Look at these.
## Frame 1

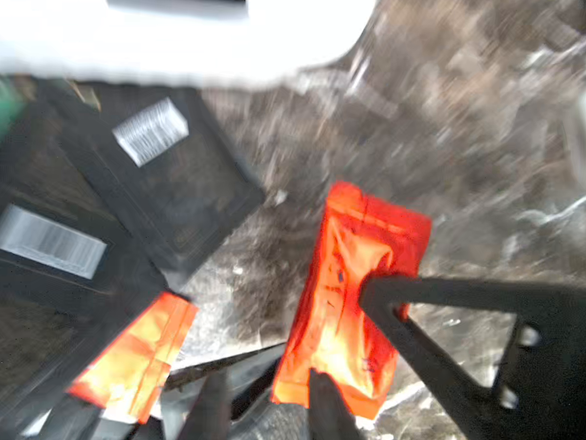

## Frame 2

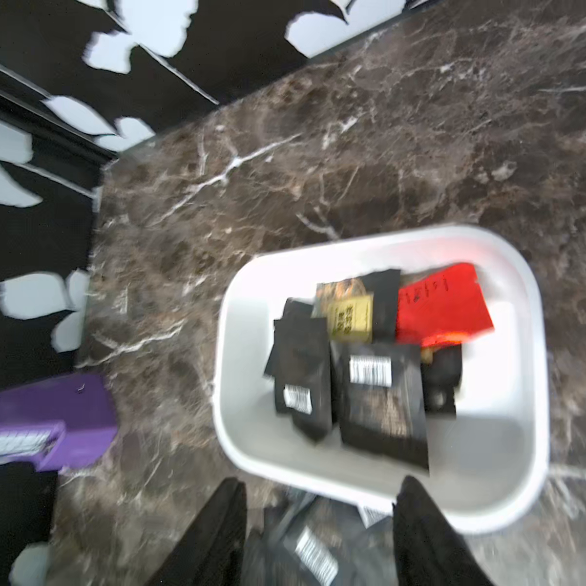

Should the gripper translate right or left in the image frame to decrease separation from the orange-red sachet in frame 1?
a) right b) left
b) left
